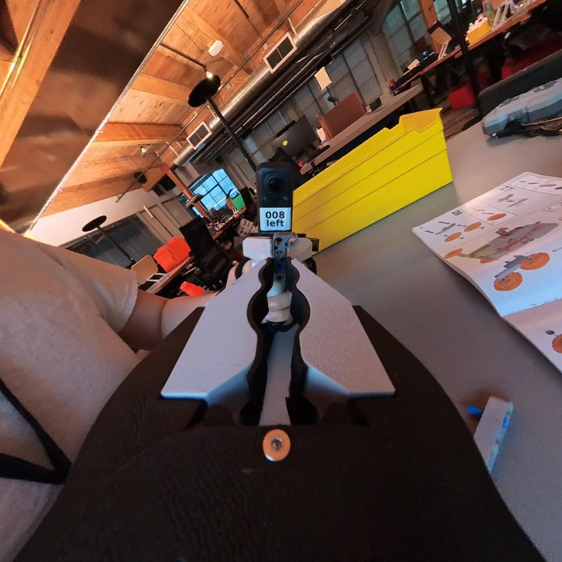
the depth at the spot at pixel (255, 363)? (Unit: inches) 3in
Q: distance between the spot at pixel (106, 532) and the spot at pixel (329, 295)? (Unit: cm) 9cm
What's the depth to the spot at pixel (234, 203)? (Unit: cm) 458cm
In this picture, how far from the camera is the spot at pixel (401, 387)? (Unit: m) 0.07m
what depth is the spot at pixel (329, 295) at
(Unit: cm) 10cm
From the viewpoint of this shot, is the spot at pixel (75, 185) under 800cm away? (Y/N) Y
